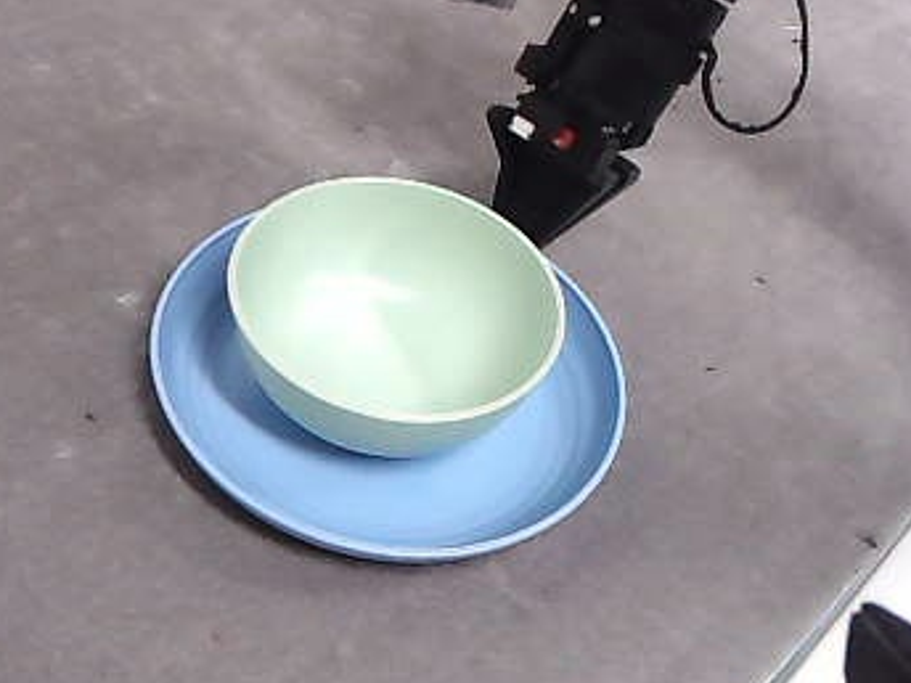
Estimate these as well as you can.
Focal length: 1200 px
Question: how far in front of the tool tip is the blue plate near (480, 499), along the approach
Answer: About 32.7 cm.

Question: Along the gripper's forward direction, how far do the fingertips have left to the green bowl near (398, 313)?
Answer: About 40.7 cm.

Question: how much do we shift the wrist sideways to center the fingers on the green bowl near (398, 313)
Answer: Left: 0.6 cm.

